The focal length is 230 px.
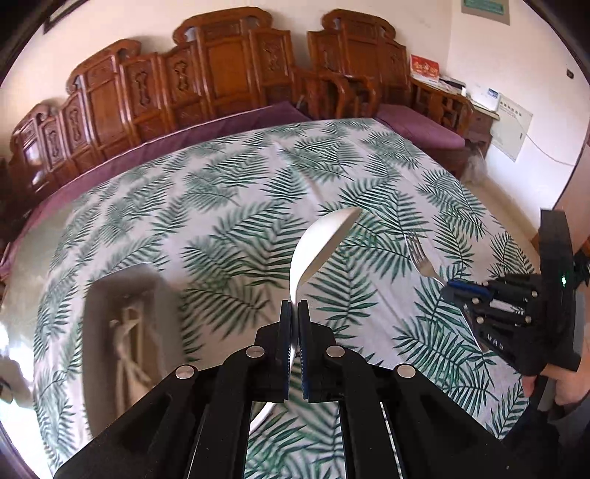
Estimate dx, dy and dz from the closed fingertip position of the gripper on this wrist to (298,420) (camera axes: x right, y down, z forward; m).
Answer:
(0.003, 0.124, 0.038)

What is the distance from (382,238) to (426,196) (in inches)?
6.42

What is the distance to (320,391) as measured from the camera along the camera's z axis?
6.5cm

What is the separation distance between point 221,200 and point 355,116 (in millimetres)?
615

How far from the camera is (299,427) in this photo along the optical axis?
16.4 cm

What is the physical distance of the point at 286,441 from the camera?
0.155 meters

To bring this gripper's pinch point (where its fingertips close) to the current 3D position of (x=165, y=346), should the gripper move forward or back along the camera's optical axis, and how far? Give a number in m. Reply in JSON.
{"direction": "forward", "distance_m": 0.042}

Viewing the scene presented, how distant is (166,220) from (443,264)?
0.439 metres

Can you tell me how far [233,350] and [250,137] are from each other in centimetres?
49.8

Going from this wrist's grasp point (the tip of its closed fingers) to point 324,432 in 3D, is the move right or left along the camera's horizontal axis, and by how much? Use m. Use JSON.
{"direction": "right", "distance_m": 0.028}

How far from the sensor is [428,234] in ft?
1.007

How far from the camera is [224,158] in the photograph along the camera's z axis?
0.457 meters

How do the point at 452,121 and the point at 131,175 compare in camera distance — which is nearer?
the point at 131,175

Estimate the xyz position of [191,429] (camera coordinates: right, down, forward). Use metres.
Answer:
(-0.031, 0.053, 0.047)

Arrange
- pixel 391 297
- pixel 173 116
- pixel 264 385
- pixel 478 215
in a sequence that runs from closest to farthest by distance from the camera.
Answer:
pixel 264 385
pixel 391 297
pixel 478 215
pixel 173 116

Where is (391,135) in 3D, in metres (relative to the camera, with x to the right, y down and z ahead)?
(0.274, -0.328, 0.542)

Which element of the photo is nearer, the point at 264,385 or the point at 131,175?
the point at 264,385

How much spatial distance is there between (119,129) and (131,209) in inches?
37.14

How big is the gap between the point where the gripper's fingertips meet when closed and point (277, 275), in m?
0.142

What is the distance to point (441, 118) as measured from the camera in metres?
0.968

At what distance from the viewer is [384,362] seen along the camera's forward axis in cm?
20.0

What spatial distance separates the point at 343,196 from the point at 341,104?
1.652ft

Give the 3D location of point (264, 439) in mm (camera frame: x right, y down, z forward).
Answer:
(-28, 177, 156)

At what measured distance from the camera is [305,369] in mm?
75

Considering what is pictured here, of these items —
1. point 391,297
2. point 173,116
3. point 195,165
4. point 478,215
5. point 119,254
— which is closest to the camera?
point 391,297

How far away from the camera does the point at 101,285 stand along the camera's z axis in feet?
0.680

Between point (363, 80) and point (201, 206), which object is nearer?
point (201, 206)
